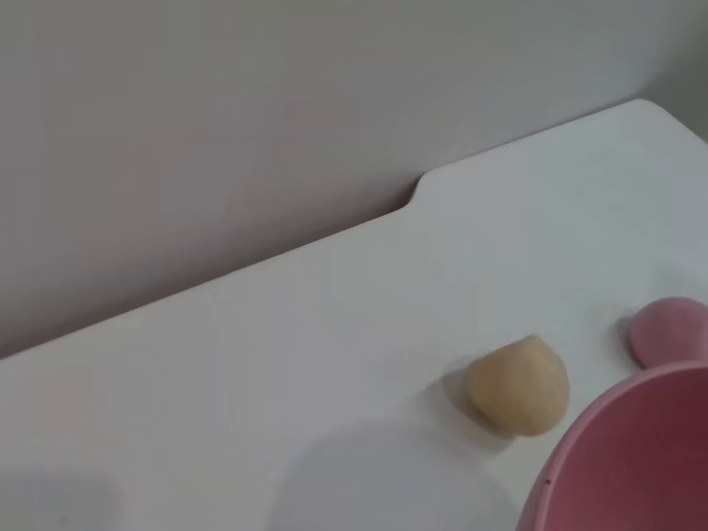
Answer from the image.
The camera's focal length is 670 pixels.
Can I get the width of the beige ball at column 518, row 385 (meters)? 0.055 m wide.
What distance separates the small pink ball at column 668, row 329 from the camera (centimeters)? Approximately 45.6 cm.
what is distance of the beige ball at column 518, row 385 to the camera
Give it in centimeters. The camera is 36.5 cm from the beige ball at column 518, row 385.
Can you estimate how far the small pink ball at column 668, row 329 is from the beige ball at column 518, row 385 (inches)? About 6.1 in.
